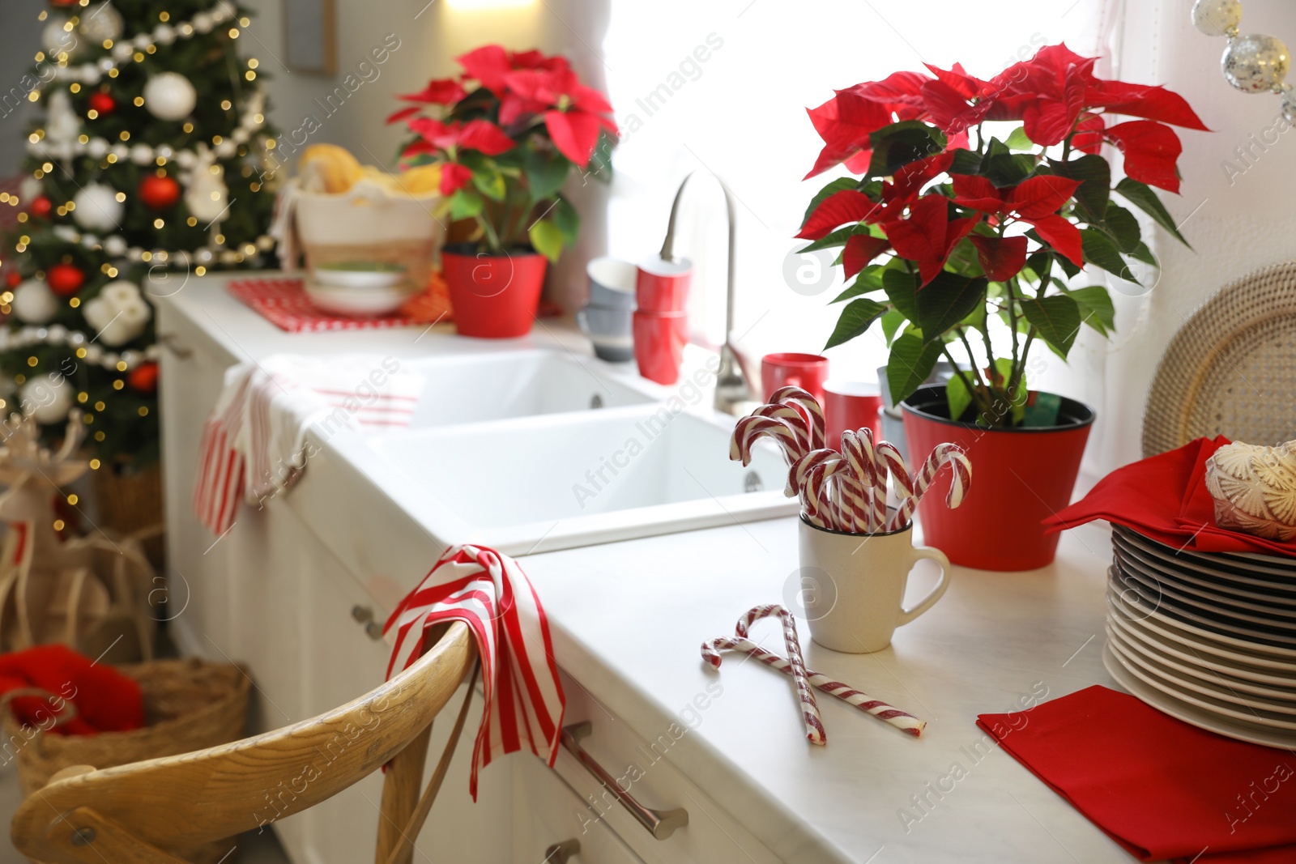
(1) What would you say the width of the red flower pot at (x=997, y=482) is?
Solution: 0.17 m.
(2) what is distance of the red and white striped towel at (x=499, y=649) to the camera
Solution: 1.39 m.
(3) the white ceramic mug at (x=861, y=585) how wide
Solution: 0.12 m.
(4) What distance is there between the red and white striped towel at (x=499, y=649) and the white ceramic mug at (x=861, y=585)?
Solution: 0.30 m.
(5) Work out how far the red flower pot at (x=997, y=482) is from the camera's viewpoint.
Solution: 1.46 m.
